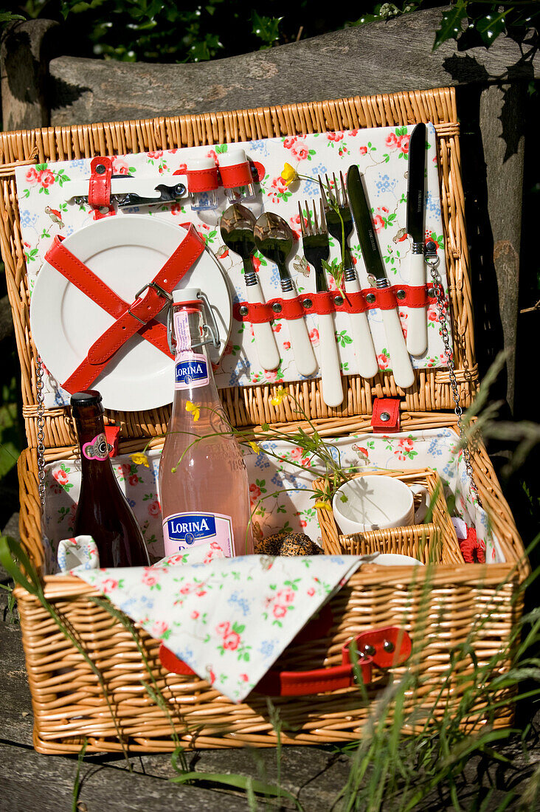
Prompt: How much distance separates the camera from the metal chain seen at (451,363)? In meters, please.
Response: 0.843 m

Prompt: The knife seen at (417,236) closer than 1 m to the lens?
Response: yep

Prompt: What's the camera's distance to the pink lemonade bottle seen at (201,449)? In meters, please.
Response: 0.809 m

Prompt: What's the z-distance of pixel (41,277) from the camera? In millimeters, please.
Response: 830 mm

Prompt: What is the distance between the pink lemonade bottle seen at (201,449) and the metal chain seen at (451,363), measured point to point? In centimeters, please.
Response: 23.4 cm

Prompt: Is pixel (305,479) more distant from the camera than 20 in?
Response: yep

